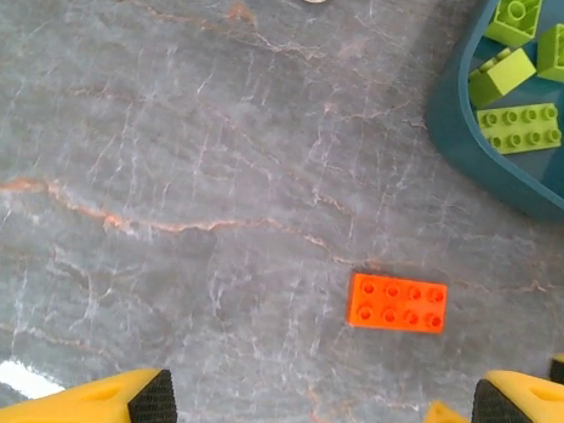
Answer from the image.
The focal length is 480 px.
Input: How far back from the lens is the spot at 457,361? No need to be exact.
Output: 31 cm
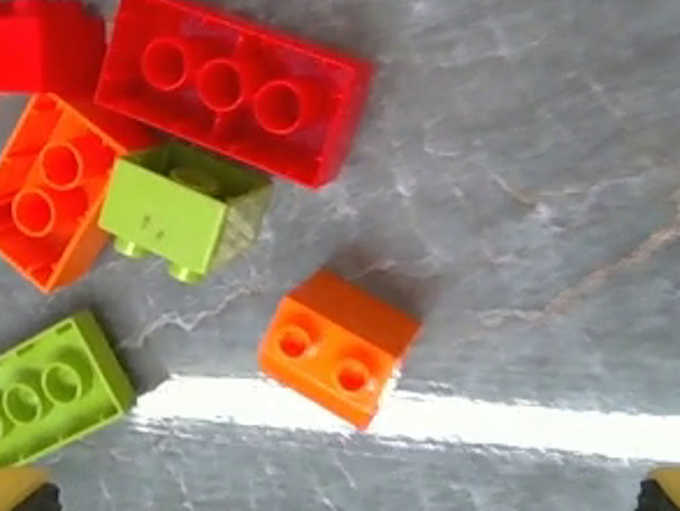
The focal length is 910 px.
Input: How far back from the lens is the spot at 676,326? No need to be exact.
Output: 22 cm
